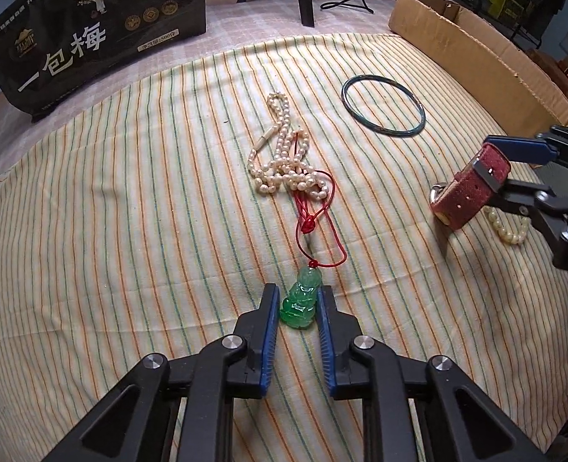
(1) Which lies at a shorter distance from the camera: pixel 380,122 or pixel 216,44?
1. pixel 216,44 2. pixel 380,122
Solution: 2
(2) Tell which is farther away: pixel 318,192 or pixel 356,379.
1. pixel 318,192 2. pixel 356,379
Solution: 1
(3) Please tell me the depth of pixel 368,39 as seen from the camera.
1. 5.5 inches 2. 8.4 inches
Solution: 2
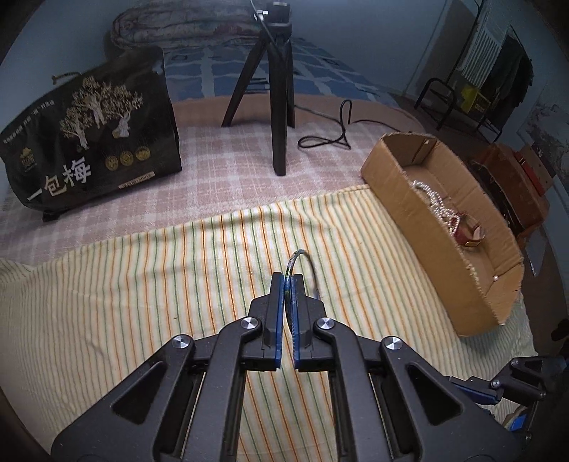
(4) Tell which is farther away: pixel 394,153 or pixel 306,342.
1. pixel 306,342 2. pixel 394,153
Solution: 2
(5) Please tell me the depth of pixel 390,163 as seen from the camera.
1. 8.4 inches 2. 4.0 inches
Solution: 1
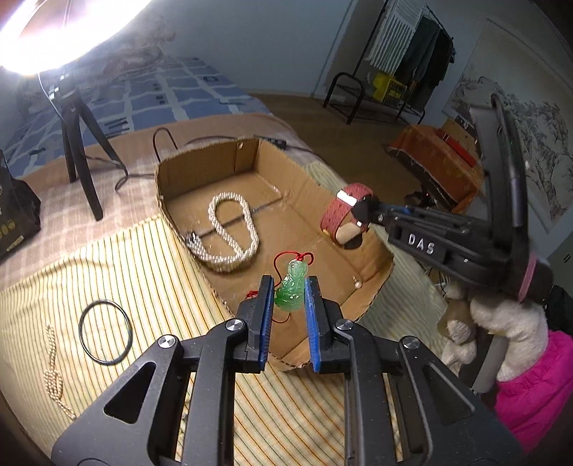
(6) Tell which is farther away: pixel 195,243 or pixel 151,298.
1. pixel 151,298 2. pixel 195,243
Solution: 2
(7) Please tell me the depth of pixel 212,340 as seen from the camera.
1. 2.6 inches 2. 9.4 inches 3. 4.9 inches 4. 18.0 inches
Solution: 1
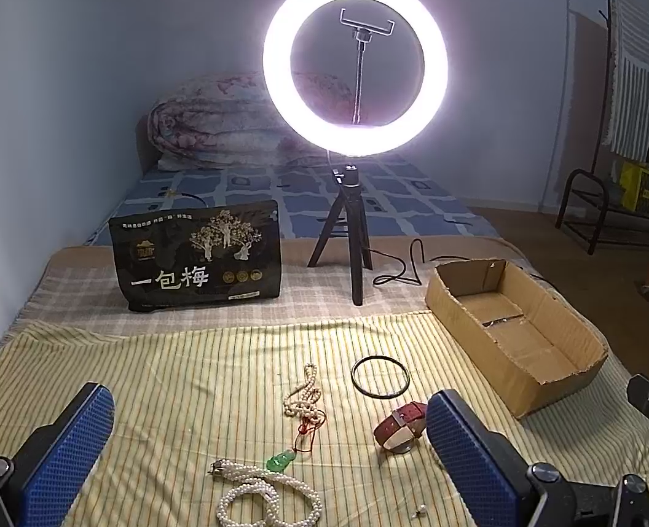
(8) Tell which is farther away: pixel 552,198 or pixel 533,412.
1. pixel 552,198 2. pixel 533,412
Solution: 1
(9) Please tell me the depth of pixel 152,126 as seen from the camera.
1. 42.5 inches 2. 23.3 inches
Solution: 1
